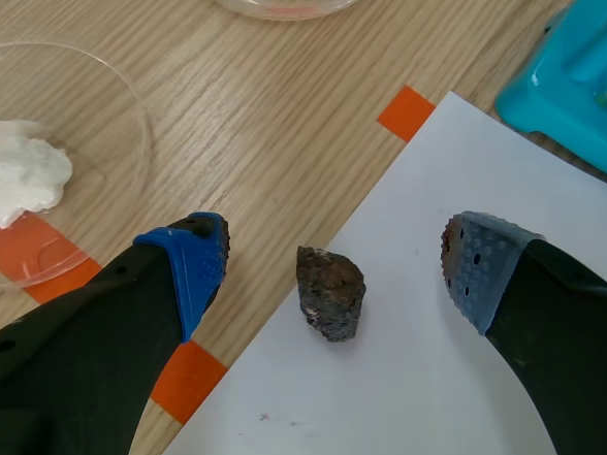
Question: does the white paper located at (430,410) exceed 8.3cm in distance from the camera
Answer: yes

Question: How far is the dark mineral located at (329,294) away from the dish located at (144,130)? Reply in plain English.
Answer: Best guess: 8.8cm.

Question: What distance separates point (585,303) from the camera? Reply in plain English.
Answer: Point (585,303) sits about 7.6cm away.

